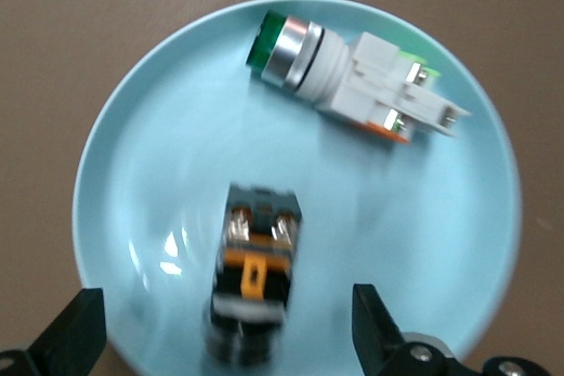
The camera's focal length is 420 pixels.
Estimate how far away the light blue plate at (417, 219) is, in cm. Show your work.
Physical span ≈ 18.5 cm
Opposite edges: (75, 194), (519, 194)
Span in the image = 519 - 75 = 444 px
Depth = focal length * physical span / span in the image = 420 * 18.5 / 444 = 17.5 cm
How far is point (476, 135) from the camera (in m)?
0.18
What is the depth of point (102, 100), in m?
0.18
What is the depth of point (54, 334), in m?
0.12
